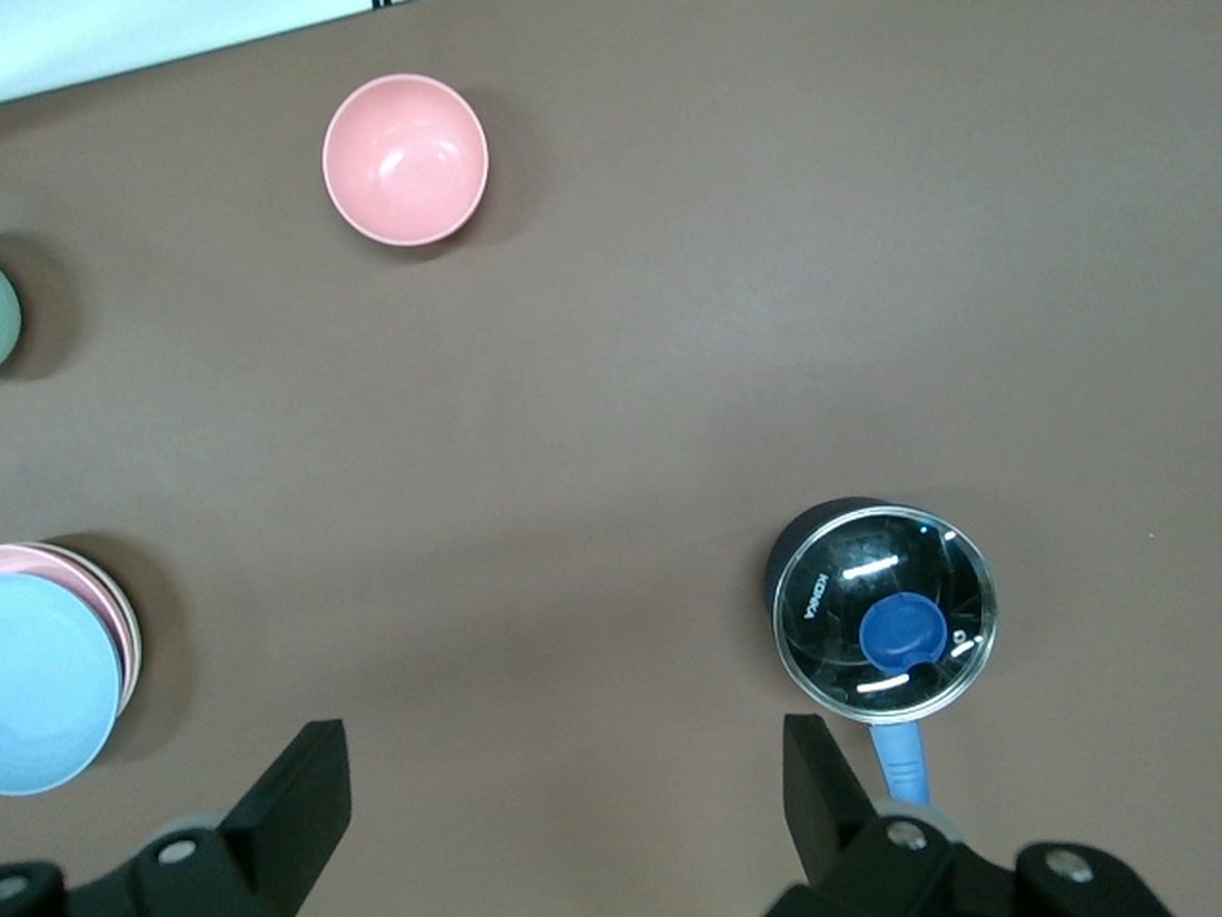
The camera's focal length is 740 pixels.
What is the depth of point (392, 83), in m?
0.615
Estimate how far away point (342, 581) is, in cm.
68.9
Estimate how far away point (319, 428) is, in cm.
67.8
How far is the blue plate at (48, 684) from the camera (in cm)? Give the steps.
Actual span ~ 17.7 cm
Edge pixels: (61, 587), (61, 784)
Span in the image = 784 - 587 = 197 px
Distance = focal length * actual span / span in the image = 740 * 17.7 / 197 = 66.5 cm
